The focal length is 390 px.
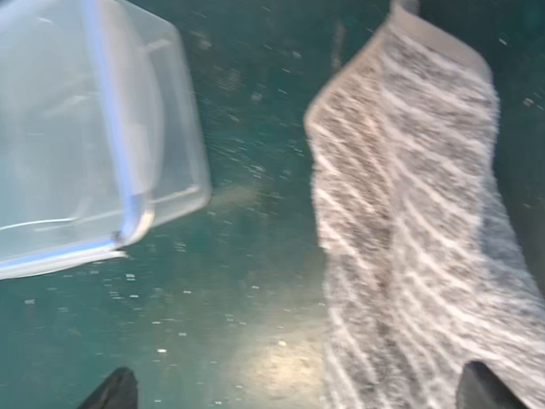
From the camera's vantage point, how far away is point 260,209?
0.271 m

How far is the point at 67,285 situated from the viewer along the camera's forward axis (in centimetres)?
36.2

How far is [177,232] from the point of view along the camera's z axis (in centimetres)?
30.3

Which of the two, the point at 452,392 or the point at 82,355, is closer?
the point at 452,392

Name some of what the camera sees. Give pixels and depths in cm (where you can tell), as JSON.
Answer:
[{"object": "large lid", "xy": [1, 146]}, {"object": "grey striped cloth", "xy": [419, 236], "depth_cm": 16.7}]

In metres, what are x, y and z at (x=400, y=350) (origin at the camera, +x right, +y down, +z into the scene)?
(0.063, 0.065, 0.191)

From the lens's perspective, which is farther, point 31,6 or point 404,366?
point 31,6

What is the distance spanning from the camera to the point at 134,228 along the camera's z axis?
0.713 ft

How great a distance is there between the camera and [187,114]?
27.8 cm

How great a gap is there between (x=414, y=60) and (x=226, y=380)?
0.247m

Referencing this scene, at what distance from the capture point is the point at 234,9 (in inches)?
10.16

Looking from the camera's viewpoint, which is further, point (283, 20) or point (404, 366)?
point (283, 20)

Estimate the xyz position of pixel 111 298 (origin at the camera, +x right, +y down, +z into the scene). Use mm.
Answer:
(-136, 73, 341)

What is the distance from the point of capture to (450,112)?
6.06 inches

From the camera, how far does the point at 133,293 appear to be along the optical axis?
1.082 ft

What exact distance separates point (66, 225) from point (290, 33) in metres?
0.177

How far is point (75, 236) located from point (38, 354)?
0.732ft

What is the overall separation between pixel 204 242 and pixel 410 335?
16.2 cm
